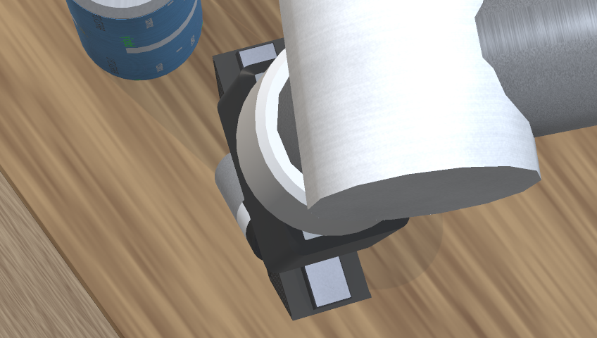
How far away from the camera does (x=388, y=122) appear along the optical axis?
1.839 ft

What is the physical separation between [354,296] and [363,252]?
238 mm

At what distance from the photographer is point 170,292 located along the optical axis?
3.288ft

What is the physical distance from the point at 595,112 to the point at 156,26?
390 millimetres

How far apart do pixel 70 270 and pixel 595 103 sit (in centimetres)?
141.4

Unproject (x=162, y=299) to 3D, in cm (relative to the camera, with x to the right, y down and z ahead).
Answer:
(-7.0, 6.7, 100.1)

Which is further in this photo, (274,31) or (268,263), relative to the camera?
(274,31)

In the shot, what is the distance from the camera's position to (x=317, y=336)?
3.275ft

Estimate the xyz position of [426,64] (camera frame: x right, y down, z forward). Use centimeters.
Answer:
(3.7, -3.0, 56.3)

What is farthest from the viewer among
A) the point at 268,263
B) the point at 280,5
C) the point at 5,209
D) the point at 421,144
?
the point at 5,209

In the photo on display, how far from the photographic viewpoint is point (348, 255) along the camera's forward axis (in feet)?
2.532

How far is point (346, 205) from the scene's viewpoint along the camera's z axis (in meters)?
0.590

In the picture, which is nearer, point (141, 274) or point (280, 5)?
point (280, 5)

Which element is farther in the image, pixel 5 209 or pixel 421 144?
pixel 5 209

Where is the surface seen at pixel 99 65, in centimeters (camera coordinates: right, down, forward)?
(-10.3, -5.4, 101.7)

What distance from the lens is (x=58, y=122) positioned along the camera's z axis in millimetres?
1020

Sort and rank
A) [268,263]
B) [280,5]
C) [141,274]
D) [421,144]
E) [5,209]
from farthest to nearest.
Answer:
1. [5,209]
2. [141,274]
3. [268,263]
4. [280,5]
5. [421,144]

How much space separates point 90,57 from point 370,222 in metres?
0.377

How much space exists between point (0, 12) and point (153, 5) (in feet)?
0.501

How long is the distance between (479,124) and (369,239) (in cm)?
16.4

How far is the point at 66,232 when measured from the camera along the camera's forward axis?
100.8 centimetres

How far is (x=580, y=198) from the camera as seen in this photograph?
1.014m

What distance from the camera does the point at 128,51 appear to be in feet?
3.169
